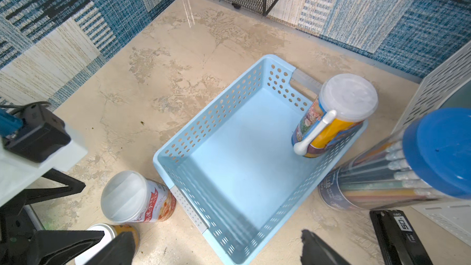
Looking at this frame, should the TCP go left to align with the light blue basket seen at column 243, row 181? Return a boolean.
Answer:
False
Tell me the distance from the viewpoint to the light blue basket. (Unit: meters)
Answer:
0.35 meters.
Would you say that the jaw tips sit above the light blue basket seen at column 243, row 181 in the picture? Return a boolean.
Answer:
False.
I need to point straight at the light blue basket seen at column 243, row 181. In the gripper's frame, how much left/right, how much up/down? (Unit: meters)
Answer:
0.05 meters to the right / 0.13 meters down.
